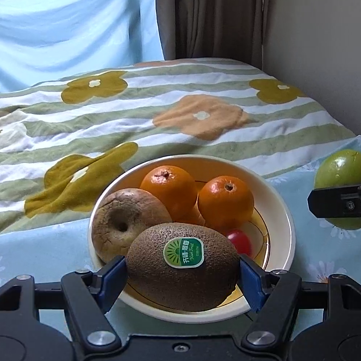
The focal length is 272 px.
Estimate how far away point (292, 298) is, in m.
0.08
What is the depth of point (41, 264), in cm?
25.8
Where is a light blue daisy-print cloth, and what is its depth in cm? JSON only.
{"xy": [349, 267], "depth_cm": 25.3}
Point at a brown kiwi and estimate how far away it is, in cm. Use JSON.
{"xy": [182, 267], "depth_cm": 12.5}
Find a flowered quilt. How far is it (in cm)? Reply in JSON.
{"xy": [149, 107], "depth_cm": 85.0}
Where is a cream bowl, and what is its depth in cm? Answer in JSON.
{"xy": [285, 234], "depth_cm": 25.1}
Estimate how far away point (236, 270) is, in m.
0.13
